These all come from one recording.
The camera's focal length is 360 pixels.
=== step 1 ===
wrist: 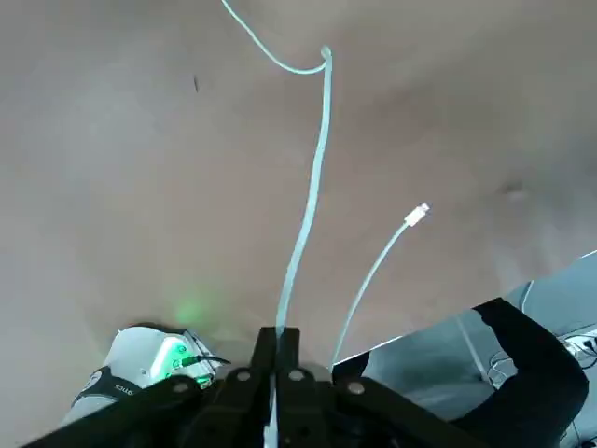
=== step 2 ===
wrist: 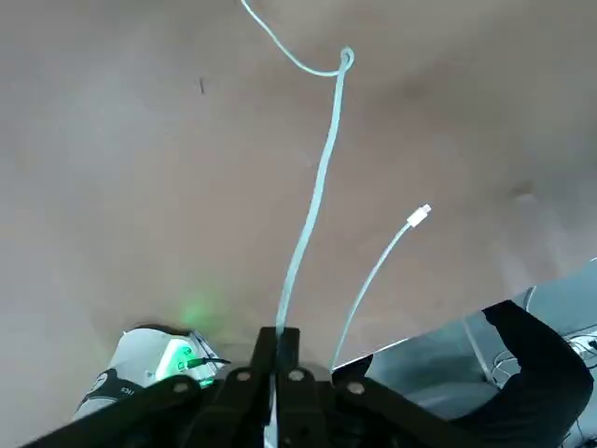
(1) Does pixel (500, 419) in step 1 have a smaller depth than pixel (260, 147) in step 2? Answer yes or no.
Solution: No.
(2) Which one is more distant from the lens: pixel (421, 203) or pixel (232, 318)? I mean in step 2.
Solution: Pixel (232, 318).
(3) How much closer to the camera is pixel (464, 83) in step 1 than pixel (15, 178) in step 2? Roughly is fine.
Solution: 11 cm.
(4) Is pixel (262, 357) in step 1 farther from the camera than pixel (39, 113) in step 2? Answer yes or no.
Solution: No.
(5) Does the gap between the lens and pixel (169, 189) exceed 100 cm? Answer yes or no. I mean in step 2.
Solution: No.
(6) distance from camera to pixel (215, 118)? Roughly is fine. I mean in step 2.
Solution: About 49 cm.
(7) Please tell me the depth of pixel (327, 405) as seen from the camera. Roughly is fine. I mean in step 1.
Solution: About 10 cm.
